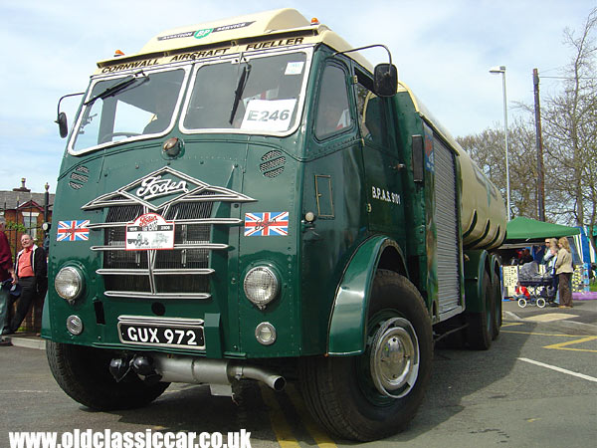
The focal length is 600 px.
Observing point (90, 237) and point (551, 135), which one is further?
point (551, 135)

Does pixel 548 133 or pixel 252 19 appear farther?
pixel 548 133

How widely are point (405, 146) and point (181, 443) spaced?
347cm

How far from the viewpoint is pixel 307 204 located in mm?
4227

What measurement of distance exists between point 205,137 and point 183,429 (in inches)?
92.4

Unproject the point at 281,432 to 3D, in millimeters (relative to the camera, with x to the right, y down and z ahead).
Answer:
(-140, 1672, 4793)

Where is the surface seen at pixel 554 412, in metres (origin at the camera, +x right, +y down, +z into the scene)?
(2.25, 1.65, 5.25)

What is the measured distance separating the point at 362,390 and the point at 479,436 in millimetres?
1001

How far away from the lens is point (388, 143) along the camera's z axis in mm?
5727

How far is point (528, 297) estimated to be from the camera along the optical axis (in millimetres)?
17562

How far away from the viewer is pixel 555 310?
15055mm

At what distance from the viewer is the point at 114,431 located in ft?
15.6

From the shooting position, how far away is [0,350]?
9.73 meters

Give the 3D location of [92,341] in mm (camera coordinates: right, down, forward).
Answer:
(-1608, 919, 4656)

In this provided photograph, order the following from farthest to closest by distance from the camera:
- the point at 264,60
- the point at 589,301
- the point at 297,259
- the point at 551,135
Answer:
the point at 551,135
the point at 589,301
the point at 264,60
the point at 297,259

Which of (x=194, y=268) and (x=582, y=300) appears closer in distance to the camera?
(x=194, y=268)

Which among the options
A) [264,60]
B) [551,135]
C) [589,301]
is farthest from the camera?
[551,135]

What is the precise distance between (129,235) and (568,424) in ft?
12.5

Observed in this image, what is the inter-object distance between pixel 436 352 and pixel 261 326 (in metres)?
5.68

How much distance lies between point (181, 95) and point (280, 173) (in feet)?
4.18

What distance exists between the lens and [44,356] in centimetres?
906

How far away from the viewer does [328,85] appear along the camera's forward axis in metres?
4.81

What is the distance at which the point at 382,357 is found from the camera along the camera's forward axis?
180 inches
